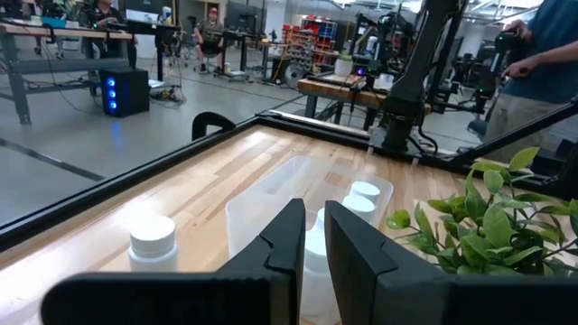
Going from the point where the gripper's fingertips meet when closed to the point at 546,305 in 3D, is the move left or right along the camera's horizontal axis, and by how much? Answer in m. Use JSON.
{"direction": "right", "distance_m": 0.022}

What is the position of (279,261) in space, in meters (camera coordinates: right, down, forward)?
(-0.002, 0.021, 0.063)

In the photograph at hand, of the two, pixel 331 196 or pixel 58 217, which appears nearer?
pixel 58 217

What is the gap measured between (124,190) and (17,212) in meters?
1.813

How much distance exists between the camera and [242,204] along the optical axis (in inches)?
12.33

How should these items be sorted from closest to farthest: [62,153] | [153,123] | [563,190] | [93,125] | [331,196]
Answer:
[331,196] < [563,190] < [62,153] < [93,125] < [153,123]

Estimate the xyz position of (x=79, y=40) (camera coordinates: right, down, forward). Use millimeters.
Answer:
(-2398, -1416, 3272)

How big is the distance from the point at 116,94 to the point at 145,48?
5.531 ft

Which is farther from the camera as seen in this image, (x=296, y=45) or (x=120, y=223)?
(x=296, y=45)

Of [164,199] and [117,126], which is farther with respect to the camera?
[117,126]

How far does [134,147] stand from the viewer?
260.7 centimetres

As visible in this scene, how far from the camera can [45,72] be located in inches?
110.20

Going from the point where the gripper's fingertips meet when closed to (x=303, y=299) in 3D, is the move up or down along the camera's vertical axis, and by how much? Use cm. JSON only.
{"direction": "down", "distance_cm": 10.2}

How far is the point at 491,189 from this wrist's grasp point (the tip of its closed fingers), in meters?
0.186

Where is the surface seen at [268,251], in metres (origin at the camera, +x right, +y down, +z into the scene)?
(-0.005, 0.020, 0.067)

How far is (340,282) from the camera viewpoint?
86mm

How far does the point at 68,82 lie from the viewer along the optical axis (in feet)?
10.703

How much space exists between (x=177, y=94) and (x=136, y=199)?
4.009m

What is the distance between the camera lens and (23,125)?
2.692 m

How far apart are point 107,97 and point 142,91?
36.8cm

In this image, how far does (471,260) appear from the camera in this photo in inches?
8.27

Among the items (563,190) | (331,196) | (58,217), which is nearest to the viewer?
(58,217)

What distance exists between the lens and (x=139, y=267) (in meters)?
0.244

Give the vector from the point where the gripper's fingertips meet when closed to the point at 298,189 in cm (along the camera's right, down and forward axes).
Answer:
(0.3, 2.2, 39.1)

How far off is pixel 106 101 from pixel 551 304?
12.735 ft

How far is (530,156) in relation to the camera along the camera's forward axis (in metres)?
0.238

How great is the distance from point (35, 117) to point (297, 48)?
324.2 cm
